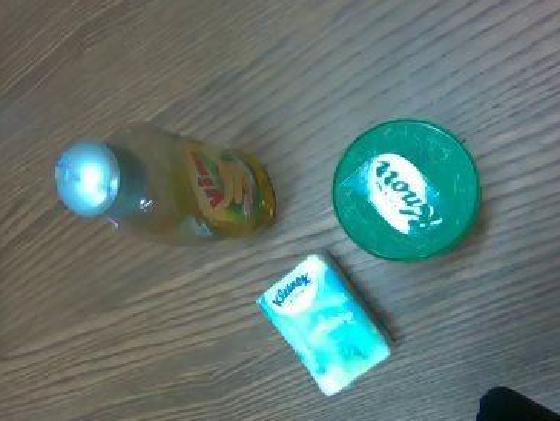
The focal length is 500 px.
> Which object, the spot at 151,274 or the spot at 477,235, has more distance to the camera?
The spot at 151,274, by depth.
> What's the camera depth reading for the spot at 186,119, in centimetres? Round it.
Somewhere near 36 centimetres.
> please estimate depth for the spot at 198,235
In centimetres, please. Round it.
About 26 centimetres from the camera.
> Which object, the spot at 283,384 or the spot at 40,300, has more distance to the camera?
The farther one is the spot at 40,300.
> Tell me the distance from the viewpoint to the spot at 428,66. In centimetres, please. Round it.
Roughly 31 centimetres.
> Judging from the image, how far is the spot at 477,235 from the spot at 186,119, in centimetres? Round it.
Approximately 21 centimetres.
